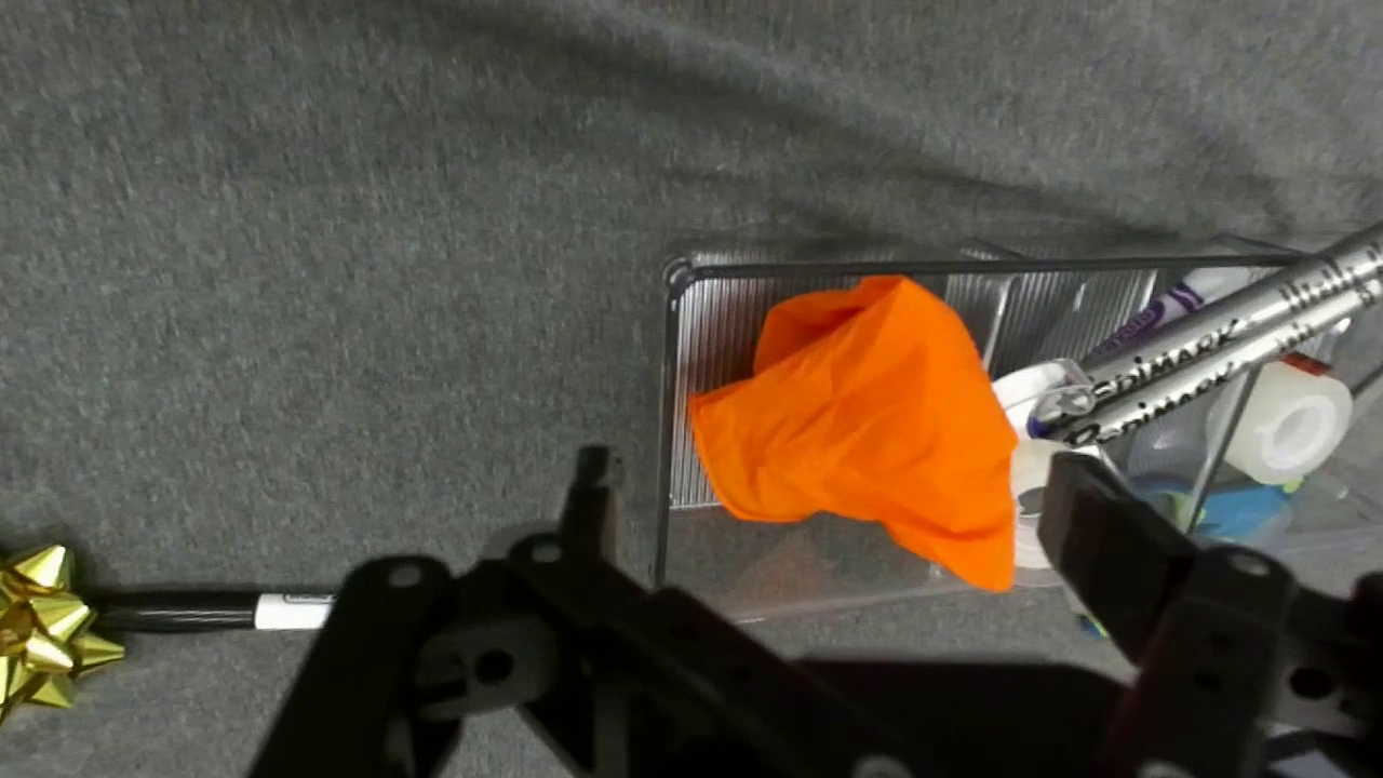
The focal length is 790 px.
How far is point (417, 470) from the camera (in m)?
0.289
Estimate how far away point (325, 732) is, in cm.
8.1
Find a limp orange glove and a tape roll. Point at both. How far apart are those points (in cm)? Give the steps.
Limp orange glove: pixel (865, 421), depth ≈ 24.0 cm
Tape roll: pixel (1291, 427), depth ≈ 35.0 cm
Offset in the image plane ≈ 21.2 cm
Depth offset = 35.0 − 24.0 = 11.0 cm
Straight-line distance = √(offset in the image plane² + depth offset²) = √(21.2² + 11.0²) = 23.9 cm
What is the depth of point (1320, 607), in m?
0.113
